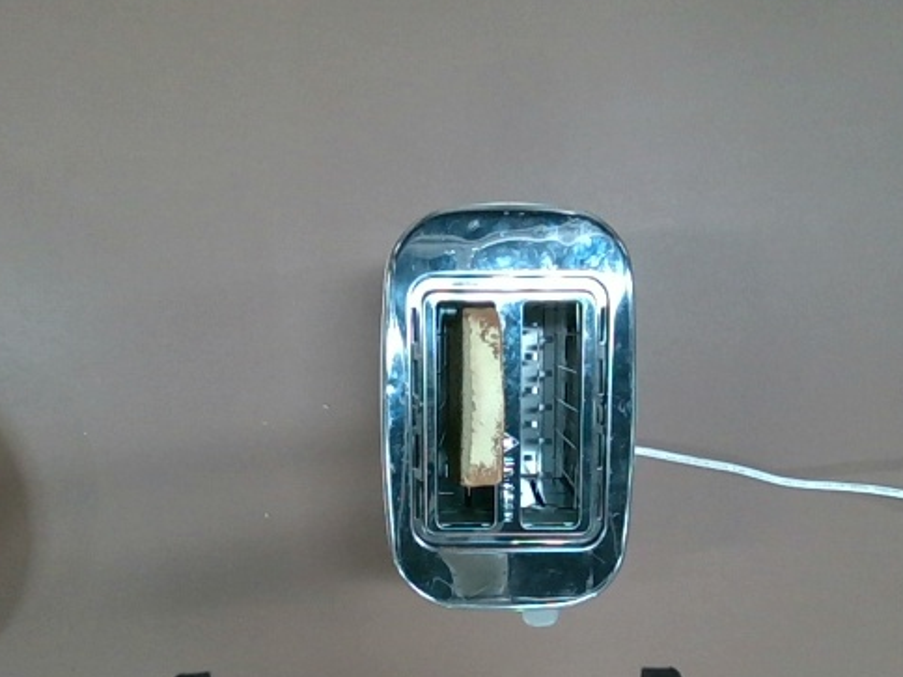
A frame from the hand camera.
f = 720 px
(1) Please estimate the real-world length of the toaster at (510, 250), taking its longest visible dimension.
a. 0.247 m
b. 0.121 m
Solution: a.
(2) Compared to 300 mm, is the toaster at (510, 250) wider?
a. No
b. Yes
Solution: a.
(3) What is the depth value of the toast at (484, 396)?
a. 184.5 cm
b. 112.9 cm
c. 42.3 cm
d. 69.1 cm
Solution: c.
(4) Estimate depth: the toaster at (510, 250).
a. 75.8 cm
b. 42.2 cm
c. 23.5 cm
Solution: b.
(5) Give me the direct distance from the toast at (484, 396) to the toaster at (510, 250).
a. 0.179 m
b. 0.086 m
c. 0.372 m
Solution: b.
